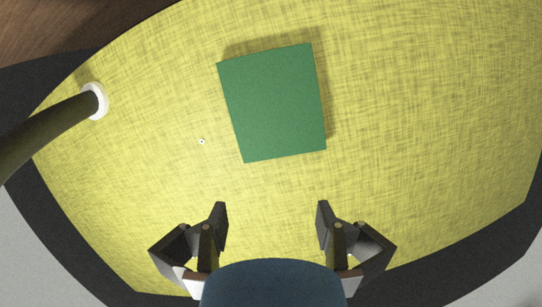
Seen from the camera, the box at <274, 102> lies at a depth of 373 mm.
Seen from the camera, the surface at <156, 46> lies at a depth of 360 mm.
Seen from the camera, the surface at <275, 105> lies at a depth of 375 mm.
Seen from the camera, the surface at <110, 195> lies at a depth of 540 mm.
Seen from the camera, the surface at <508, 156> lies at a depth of 439 mm.
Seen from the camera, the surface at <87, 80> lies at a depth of 386 mm.
